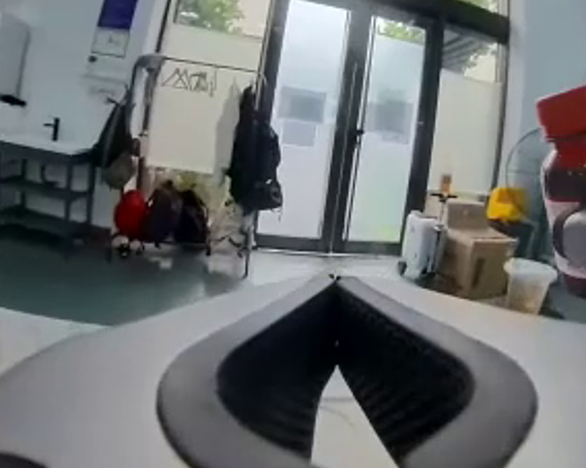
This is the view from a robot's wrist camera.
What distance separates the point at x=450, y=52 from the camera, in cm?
252.8
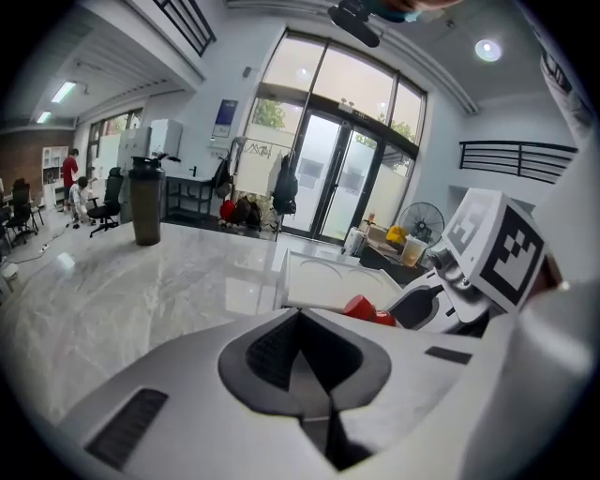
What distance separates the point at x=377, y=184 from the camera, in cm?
262.7
